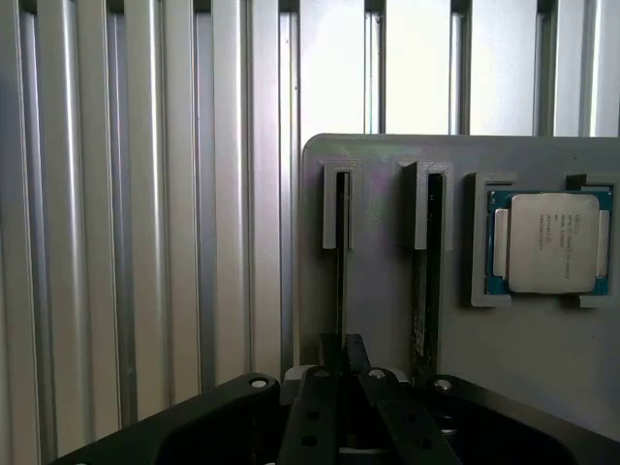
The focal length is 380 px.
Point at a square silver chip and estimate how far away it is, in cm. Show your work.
Location: (554, 227)
Edge pixels: (551, 292), (555, 193)
Span in the image = sqrt((555 - 551)^2 + (292 - 193)^2) = 99 px
True span ≈ 4.2 cm
Depth = focal length * true span / span in the image = 380 * 4.2 / 99 = 16.1 cm
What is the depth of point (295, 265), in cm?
18.1
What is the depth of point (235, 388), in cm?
9.8
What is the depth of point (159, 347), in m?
0.182
